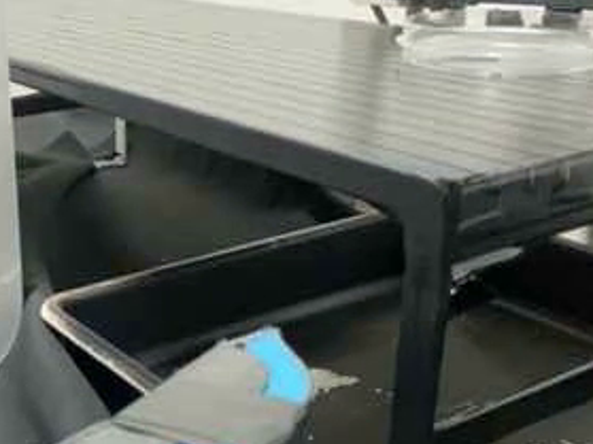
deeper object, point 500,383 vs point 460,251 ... point 500,383
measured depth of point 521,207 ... 280 mm
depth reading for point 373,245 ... 556 mm
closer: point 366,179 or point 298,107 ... point 366,179
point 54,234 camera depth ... 622 mm
